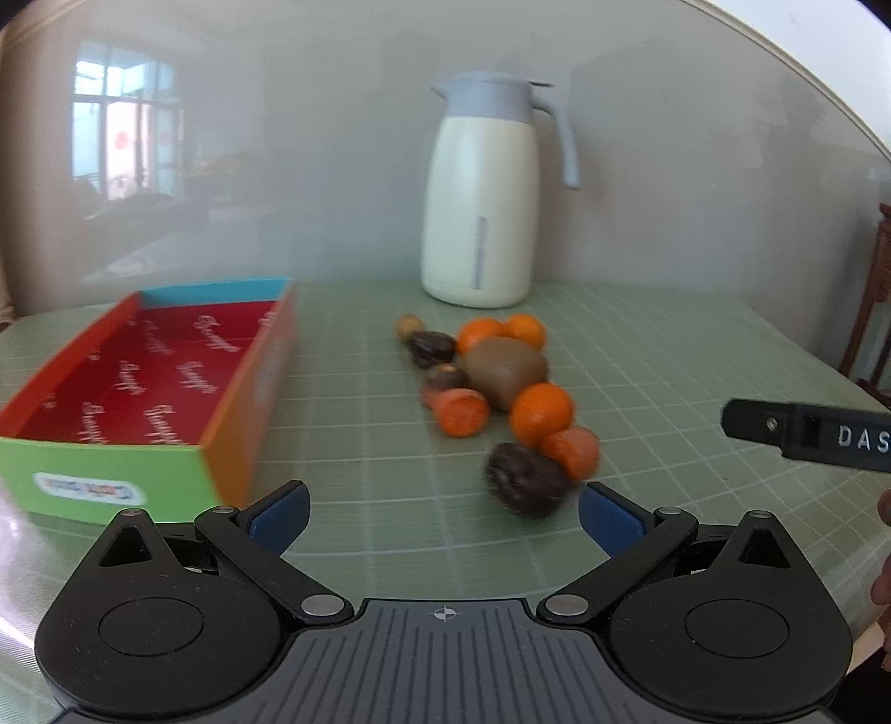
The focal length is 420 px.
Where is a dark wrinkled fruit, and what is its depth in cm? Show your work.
Location: (523, 484)
Edge pixels: (489, 453), (560, 506)
Size in pixels = √((560 − 489)² + (506 − 453)²) = 89 px
Physical size ≈ 4.2 cm
Distance from the camera = focal length × physical size / size in pixels = 420 × 4.2 / 89 = 19.8 cm
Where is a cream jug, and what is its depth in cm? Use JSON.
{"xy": [481, 195], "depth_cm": 38.9}
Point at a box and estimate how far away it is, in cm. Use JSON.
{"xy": [145, 390], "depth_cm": 26.7}
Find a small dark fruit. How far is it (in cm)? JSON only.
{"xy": [445, 378], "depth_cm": 26.9}
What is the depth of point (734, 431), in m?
0.156
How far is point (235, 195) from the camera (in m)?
0.455
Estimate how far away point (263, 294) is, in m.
0.336
